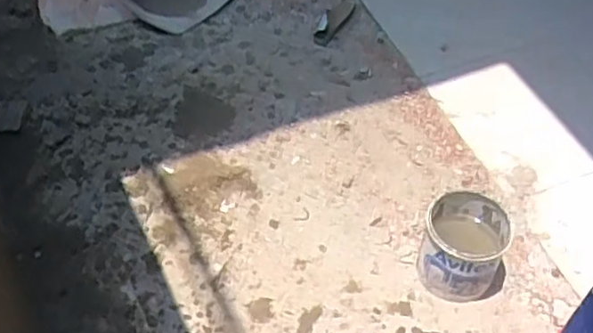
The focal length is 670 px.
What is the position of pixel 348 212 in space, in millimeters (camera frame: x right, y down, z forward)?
(129, 113, 1652)

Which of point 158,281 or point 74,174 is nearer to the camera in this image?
point 158,281

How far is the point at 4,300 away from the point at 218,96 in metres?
0.805

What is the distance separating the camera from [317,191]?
168.4 centimetres

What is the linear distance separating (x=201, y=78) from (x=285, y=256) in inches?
26.02

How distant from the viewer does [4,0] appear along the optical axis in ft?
5.230

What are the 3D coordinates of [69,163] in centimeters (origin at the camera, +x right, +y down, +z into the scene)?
(-56.8, -0.8, 169.5)

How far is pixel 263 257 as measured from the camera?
1539 millimetres

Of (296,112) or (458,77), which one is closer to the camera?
(296,112)

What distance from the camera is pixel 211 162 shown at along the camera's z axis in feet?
5.639

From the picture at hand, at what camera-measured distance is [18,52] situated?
173.4 centimetres

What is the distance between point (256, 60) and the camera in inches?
79.09

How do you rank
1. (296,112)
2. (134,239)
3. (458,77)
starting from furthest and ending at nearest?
(458,77)
(296,112)
(134,239)

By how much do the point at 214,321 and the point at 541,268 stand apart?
0.758 meters

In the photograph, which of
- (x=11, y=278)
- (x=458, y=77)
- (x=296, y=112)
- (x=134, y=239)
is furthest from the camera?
(x=458, y=77)

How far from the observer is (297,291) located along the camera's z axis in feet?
4.864

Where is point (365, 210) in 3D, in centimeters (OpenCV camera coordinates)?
(17.1, 10.9, 165.3)

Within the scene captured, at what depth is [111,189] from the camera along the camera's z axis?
1623 mm

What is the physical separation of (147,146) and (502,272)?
918mm

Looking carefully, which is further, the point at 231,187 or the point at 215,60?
the point at 215,60

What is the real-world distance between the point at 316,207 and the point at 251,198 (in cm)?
16.1

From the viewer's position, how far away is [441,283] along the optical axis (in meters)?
1.446

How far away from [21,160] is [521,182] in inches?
49.69
